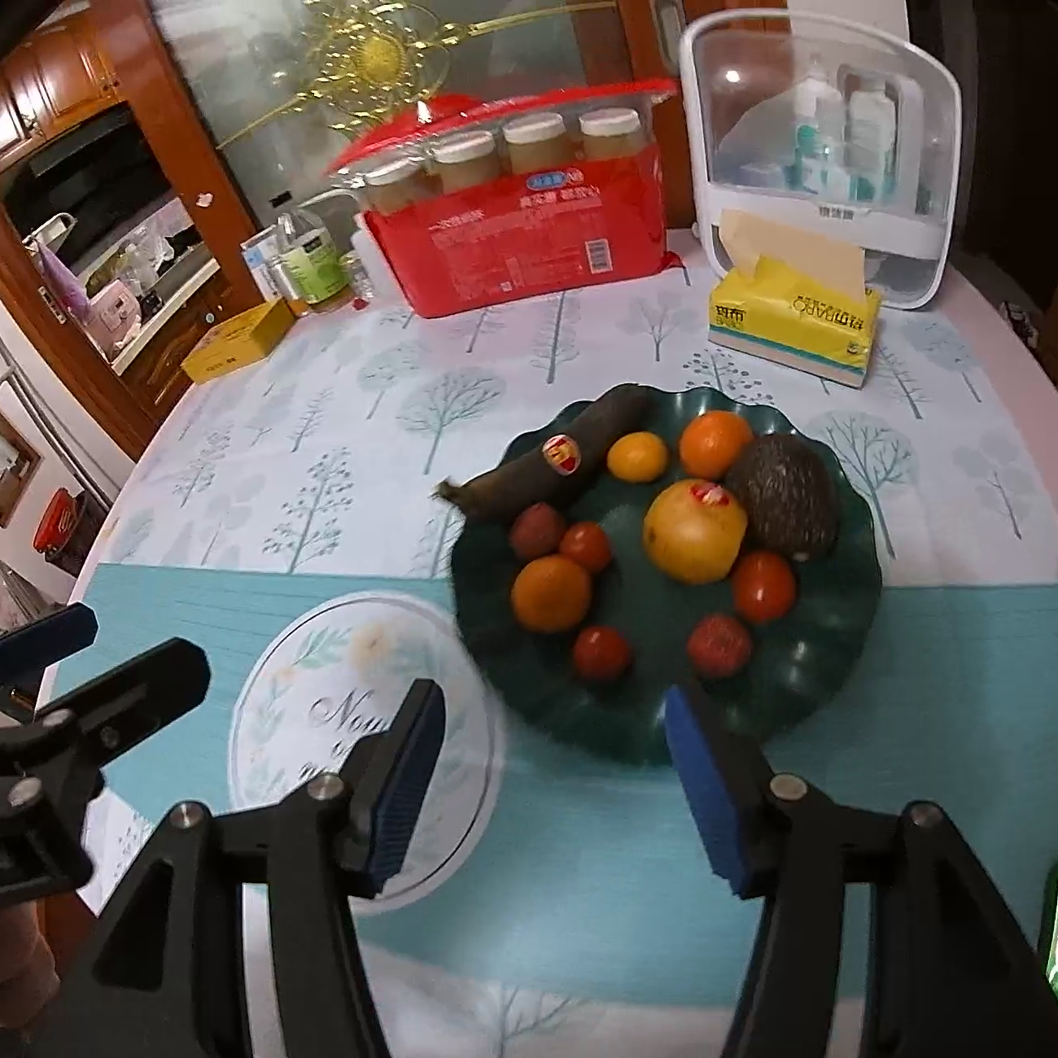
**How wide does the yellow pomegranate @ (695,526) measure? [millimetres]**
48 millimeters

**Find the depth of the avocado. [millimetres]**
228 millimeters

**Camera-to-dark green scalloped fruit dish range? [millimetres]**
216 millimeters

